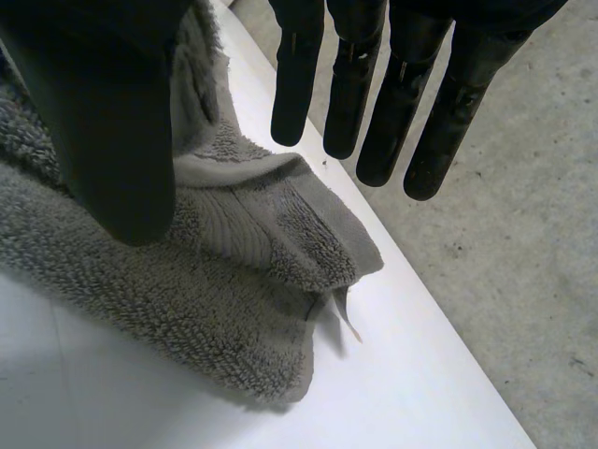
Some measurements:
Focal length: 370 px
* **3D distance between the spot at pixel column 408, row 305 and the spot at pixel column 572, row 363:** 22.6 cm
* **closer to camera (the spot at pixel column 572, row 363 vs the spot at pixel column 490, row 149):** the spot at pixel column 572, row 363
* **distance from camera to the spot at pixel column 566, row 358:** 47.8 cm
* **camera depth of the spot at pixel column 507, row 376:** 51.1 cm
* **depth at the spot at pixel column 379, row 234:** 58.7 cm
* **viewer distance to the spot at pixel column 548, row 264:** 50.1 cm
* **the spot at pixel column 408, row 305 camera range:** 47.9 cm
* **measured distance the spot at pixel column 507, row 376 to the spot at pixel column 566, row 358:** 7.7 cm
